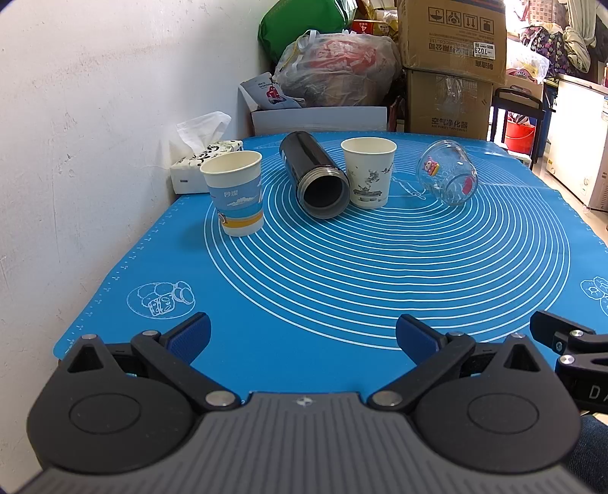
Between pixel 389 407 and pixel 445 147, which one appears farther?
pixel 445 147

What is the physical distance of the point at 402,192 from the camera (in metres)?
0.388

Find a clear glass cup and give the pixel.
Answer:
[446,176]

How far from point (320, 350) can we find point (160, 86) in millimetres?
464

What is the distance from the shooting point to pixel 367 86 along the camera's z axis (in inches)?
26.31

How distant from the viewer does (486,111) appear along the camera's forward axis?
0.611 metres

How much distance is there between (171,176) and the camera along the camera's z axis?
43.0 centimetres

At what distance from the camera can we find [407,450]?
4.2cm

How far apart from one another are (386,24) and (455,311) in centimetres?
116.1

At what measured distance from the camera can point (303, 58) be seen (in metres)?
0.692

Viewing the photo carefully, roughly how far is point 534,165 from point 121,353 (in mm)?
2735

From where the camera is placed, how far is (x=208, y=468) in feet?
0.123

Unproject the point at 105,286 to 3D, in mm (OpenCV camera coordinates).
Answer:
(-234, 45, 272)

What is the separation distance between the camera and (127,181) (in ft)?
1.114

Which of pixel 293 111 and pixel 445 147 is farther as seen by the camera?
pixel 293 111

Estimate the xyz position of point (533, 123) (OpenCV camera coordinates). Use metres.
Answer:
(1.966, -1.072, 1.664)

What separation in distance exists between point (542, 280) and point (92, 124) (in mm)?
555

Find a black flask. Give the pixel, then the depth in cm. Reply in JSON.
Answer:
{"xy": [313, 174], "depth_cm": 31.0}

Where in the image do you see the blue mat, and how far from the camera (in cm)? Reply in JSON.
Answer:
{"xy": [342, 304], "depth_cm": 23.6}

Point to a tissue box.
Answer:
(194, 166)

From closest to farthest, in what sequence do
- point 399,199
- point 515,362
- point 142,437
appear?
point 142,437 → point 515,362 → point 399,199
